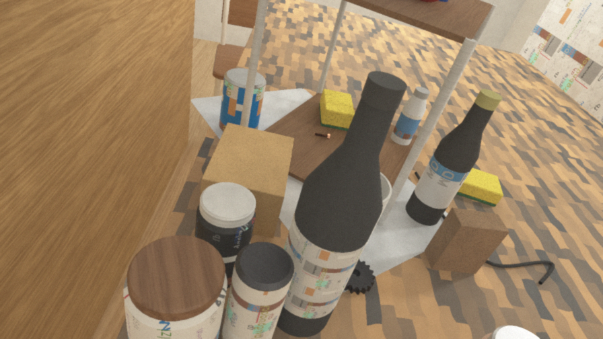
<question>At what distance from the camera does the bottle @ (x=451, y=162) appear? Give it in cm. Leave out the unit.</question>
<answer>55.5</answer>
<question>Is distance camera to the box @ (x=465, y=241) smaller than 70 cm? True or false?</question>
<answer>True</answer>
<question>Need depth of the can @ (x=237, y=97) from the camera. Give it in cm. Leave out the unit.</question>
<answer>65.1</answer>
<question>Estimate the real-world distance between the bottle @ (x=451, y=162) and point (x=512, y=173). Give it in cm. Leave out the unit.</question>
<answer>37.6</answer>
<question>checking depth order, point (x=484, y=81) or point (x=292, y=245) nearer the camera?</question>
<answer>point (x=292, y=245)</answer>
